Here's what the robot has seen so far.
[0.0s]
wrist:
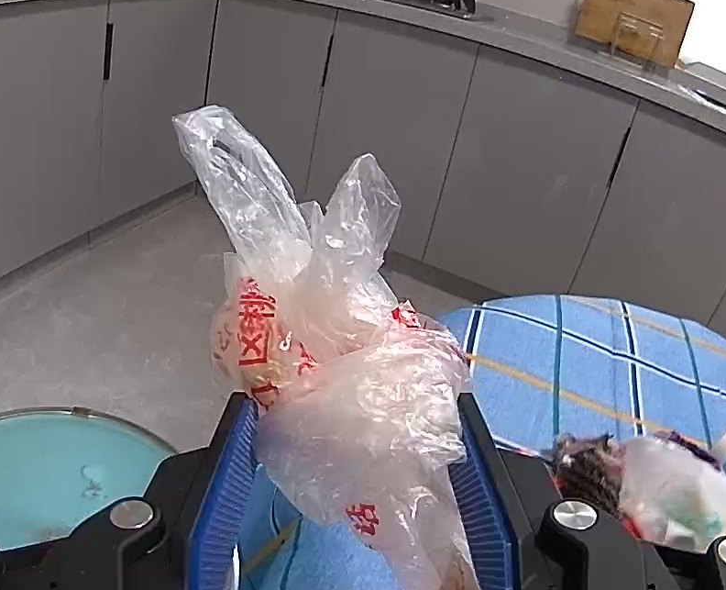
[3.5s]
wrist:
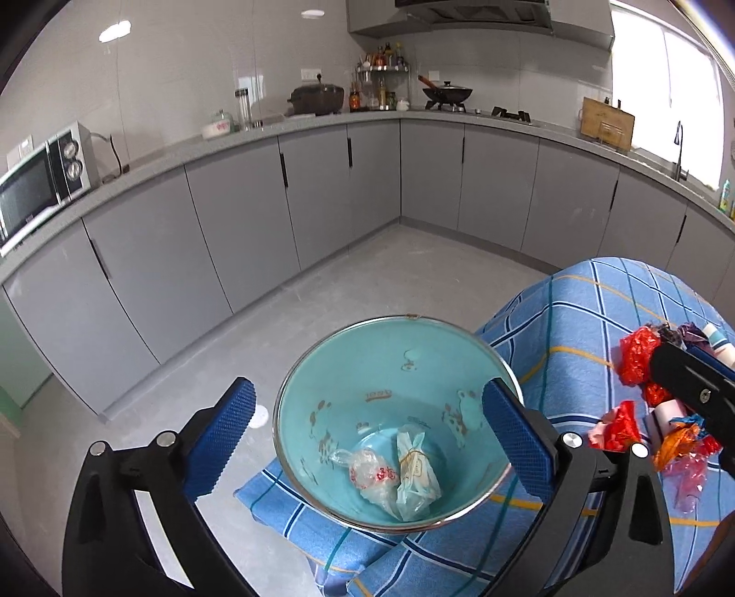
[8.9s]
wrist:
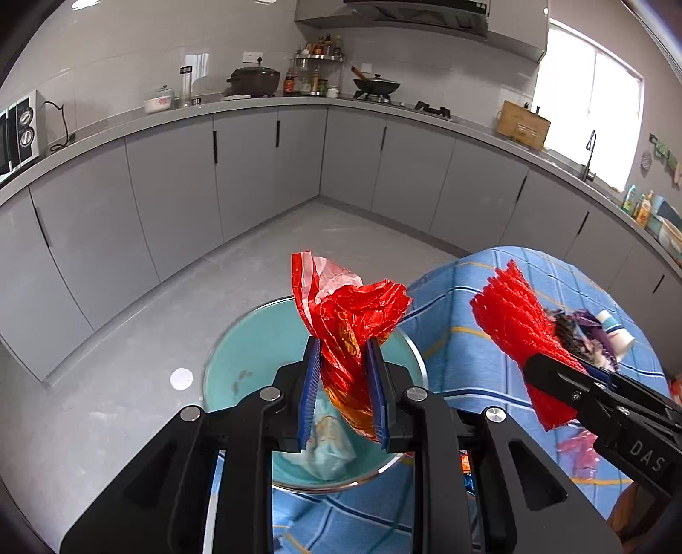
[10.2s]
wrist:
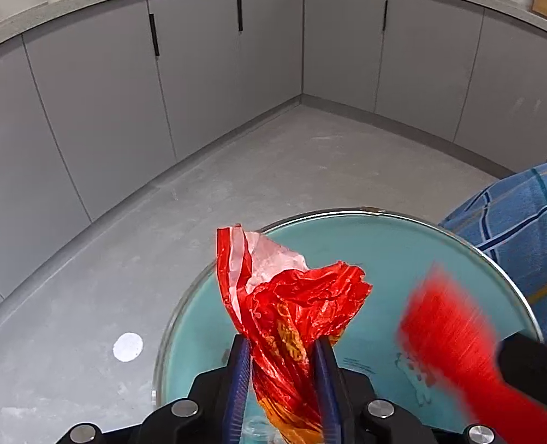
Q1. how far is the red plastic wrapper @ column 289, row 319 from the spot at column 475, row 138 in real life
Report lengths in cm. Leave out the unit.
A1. 151.5

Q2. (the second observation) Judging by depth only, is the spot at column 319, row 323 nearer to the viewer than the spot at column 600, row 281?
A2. No.

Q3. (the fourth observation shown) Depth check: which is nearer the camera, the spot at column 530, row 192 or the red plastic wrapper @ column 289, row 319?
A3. red plastic wrapper @ column 289, row 319

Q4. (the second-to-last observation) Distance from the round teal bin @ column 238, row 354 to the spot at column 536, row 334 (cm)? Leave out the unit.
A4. 28.5

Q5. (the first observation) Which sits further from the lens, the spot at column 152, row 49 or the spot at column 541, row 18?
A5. spot at column 541, row 18

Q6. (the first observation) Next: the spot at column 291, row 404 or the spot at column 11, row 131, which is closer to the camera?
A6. spot at column 291, row 404

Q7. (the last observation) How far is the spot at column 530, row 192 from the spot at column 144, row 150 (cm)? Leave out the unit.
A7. 109.2

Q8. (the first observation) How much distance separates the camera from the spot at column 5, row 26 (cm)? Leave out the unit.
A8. 91.1

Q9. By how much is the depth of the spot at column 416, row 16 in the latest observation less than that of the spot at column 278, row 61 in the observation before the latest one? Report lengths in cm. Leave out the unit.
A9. 31.3

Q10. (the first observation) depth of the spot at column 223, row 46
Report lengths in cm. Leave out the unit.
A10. 159.5

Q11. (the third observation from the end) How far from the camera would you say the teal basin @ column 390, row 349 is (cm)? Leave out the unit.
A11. 33.2

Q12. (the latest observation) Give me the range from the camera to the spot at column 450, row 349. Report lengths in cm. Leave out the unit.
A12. 13.2

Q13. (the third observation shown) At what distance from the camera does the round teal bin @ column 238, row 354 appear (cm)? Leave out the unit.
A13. 27.9

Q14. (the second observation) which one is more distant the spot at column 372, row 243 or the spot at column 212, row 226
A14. spot at column 372, row 243

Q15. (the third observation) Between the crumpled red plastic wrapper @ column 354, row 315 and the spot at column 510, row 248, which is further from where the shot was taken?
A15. spot at column 510, row 248

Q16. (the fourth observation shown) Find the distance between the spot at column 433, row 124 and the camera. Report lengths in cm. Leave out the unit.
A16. 137.4

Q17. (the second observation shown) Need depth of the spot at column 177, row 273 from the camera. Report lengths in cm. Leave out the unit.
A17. 84.2

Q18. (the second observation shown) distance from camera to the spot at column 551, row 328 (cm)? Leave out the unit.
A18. 26.9

